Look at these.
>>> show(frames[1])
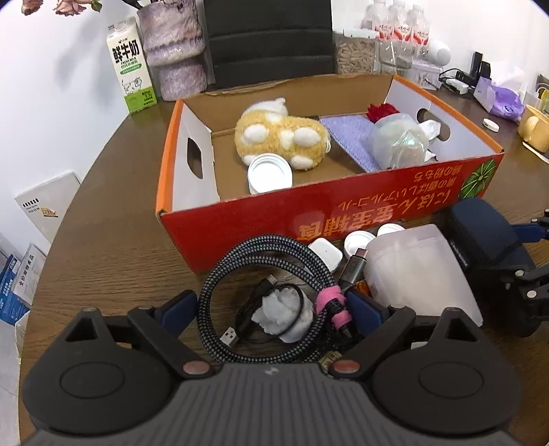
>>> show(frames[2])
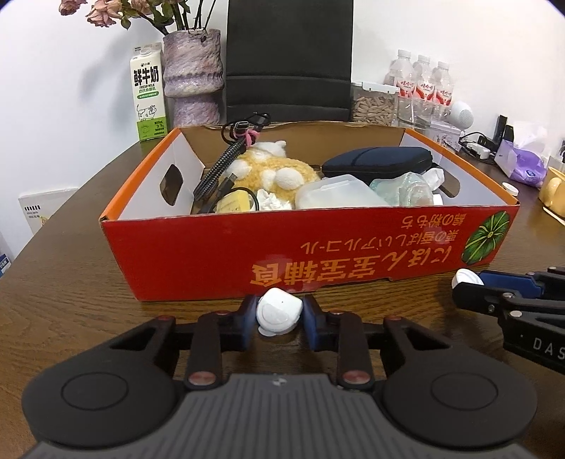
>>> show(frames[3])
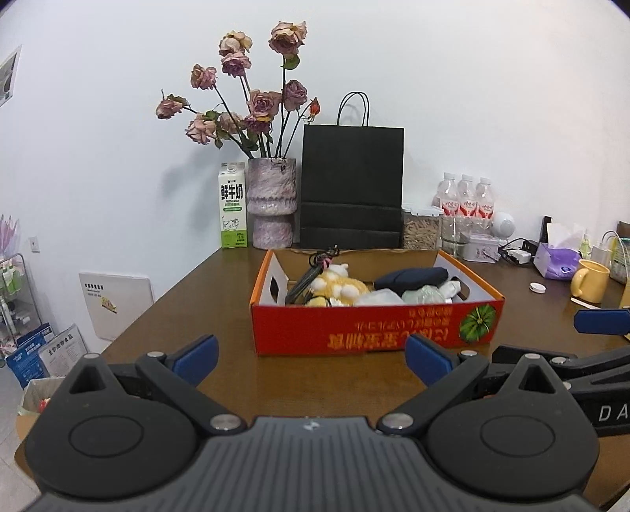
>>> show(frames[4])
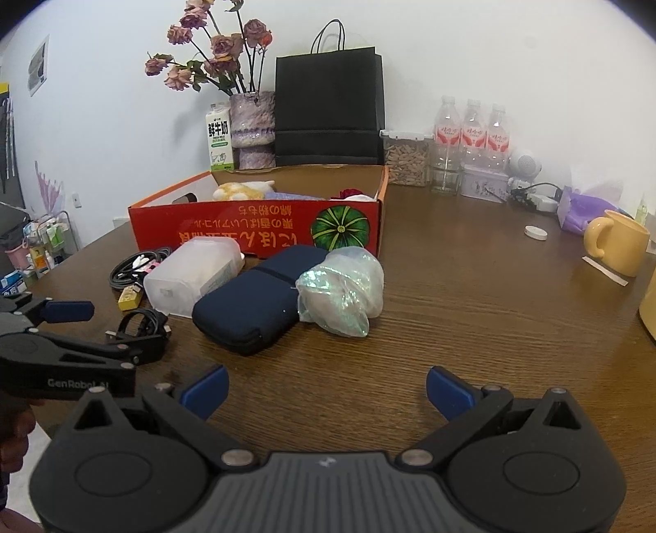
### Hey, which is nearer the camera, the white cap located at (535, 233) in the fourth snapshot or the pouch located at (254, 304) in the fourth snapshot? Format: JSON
{"result": "pouch"}

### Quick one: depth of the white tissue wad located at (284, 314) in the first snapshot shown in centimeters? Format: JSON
{"result_cm": 15.1}

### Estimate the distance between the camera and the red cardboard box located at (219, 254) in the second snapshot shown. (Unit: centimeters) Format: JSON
{"result_cm": 14.8}

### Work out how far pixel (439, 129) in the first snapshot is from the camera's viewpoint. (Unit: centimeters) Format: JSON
{"result_cm": 26.2}

